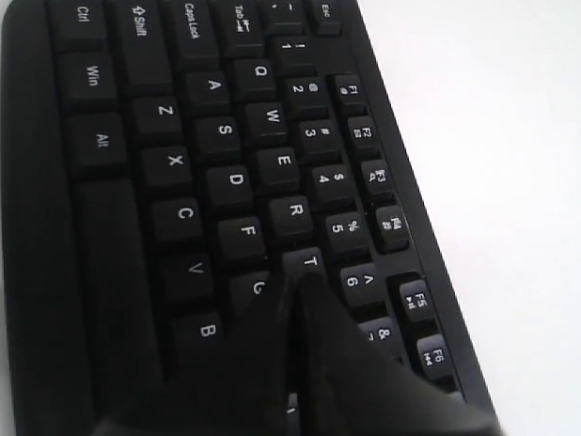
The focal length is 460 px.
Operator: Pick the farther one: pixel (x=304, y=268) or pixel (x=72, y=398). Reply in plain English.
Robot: That's pixel (x=304, y=268).
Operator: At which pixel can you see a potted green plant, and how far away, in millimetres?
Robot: No potted green plant in view, so I can't say.
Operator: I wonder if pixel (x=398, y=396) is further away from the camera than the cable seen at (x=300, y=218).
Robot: This photo doesn't show any cable.
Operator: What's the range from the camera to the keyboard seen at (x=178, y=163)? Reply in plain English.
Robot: That's 156 mm.
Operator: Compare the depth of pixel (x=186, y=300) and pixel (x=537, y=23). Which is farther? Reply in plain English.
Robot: I'd go with pixel (x=537, y=23).
